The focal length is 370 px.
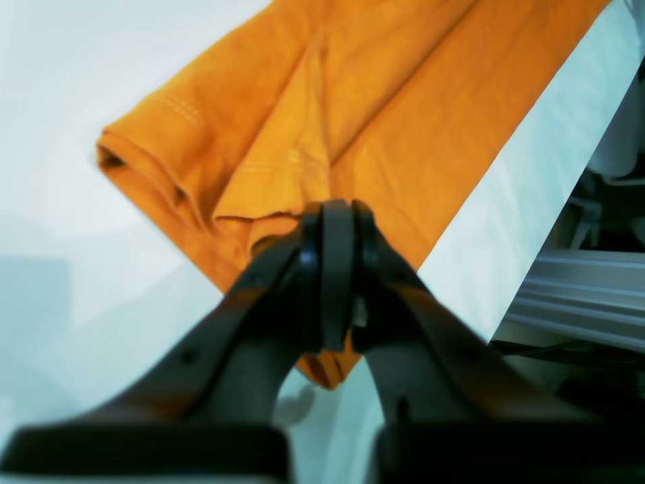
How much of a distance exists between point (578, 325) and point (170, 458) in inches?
13.76

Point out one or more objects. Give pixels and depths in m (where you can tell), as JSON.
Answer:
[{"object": "aluminium rail", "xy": [633, 302], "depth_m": 0.262}, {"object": "T-shirt", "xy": [398, 101]}]

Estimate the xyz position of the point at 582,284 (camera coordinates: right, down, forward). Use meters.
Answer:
(0.214, 0.035, 0.293)

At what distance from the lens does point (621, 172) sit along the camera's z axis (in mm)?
1112

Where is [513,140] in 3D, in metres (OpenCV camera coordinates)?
(0.152, -0.080, 0.286)

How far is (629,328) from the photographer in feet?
0.876

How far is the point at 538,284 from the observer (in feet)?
1.040

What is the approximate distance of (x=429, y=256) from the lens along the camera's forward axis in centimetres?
23.6

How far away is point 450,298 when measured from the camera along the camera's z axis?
0.250 m

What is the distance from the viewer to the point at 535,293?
0.313 meters

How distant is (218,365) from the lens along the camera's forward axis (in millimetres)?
65

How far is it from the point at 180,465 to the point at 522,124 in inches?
13.08

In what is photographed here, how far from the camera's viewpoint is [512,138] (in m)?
0.285

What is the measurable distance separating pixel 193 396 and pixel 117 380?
0.101m
